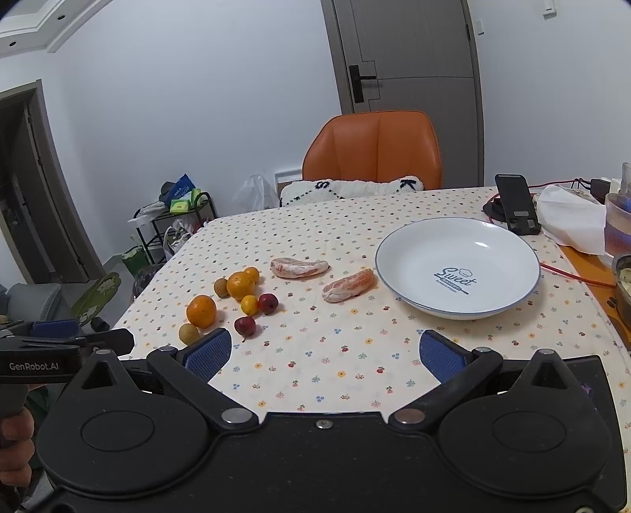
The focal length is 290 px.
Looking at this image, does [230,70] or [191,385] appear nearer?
[191,385]

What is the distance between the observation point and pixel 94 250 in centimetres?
219.7

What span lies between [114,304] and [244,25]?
217.4cm

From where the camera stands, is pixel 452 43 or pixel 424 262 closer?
pixel 424 262

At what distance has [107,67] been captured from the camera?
143.1cm

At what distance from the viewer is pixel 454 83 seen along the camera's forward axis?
1.432m

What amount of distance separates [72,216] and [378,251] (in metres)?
2.861

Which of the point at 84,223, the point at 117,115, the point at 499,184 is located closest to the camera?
the point at 499,184

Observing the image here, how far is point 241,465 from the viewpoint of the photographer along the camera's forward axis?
0.042 m

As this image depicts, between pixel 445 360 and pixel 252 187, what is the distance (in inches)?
67.97

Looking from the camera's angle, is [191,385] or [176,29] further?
[176,29]

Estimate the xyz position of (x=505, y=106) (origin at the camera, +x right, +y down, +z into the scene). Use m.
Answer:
(0.956, -0.811, 1.182)

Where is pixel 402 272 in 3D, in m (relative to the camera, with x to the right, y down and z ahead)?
(0.101, 0.016, 0.372)

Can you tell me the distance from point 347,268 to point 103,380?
36.7 centimetres

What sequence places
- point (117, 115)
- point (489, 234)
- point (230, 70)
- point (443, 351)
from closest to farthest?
point (443, 351), point (489, 234), point (230, 70), point (117, 115)

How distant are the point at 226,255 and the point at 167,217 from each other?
1.703 metres

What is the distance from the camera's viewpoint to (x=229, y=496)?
0.034 metres

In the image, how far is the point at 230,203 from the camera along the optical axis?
6.656 feet

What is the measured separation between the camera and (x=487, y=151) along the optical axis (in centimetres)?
158.0

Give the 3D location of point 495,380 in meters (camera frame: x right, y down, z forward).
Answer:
(0.053, 0.037, 0.074)

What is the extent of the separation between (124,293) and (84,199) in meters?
1.057

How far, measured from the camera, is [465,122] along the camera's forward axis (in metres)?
1.559

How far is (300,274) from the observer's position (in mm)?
409
